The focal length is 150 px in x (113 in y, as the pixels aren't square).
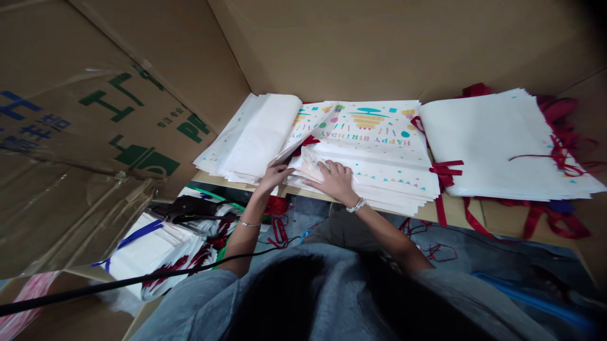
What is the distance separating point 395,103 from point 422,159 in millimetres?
353

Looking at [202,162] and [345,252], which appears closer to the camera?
[345,252]

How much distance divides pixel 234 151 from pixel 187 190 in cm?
60.0

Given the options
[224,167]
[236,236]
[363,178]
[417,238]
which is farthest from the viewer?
[417,238]

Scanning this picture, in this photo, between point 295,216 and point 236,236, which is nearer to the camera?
point 236,236

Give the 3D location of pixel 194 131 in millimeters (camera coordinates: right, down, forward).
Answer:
(-363, -179, 504)

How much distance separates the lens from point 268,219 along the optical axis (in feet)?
3.65

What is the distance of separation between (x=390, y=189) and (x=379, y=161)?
0.366 feet

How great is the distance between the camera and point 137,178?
1.280 feet

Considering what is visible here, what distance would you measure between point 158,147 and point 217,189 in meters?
0.98

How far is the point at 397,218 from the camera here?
1047 millimetres

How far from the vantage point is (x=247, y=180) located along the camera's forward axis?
1.475 ft

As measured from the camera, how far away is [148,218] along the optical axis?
65.2 centimetres

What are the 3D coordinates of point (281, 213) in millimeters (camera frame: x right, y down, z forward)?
(-144, 399, 1064)

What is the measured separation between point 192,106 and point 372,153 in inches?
23.76

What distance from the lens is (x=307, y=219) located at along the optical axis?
3.660 ft

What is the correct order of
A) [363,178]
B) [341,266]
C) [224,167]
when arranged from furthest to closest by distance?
[224,167]
[363,178]
[341,266]

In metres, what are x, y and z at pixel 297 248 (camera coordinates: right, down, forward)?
(-0.012, 0.288, 0.417)

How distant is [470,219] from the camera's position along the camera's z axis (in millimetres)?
392

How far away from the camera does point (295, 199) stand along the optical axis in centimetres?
121.5

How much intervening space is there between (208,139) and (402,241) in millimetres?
732

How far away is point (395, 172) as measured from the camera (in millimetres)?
428

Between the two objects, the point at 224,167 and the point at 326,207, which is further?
the point at 326,207
